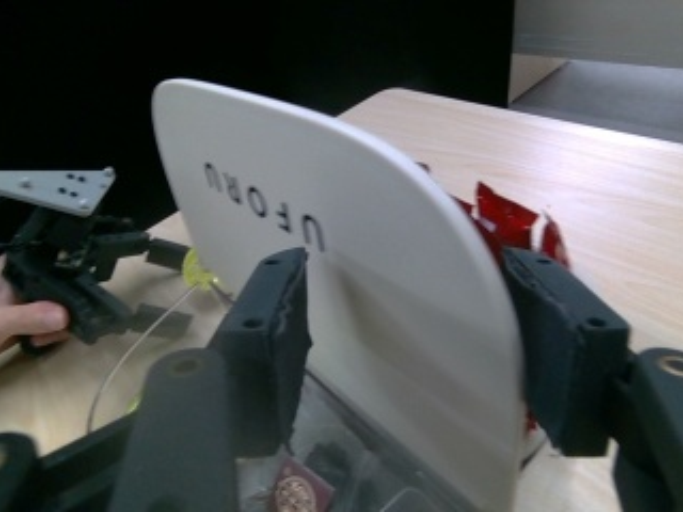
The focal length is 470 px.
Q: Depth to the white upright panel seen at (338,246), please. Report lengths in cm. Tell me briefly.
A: About 10.0 centimeters.
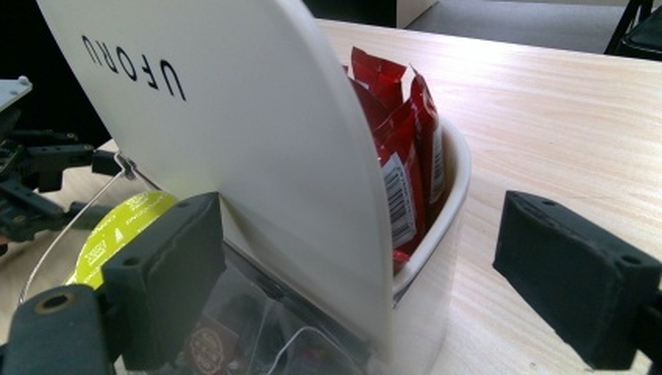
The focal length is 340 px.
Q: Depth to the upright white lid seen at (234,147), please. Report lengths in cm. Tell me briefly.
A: About 6.4 centimeters.
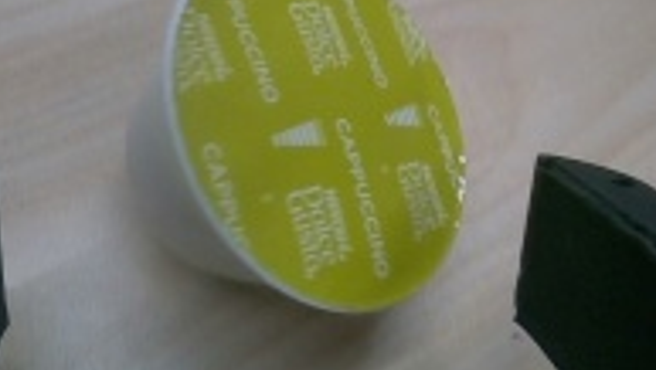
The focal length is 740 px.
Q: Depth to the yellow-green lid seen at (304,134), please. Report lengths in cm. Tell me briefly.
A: About 10.1 centimeters.
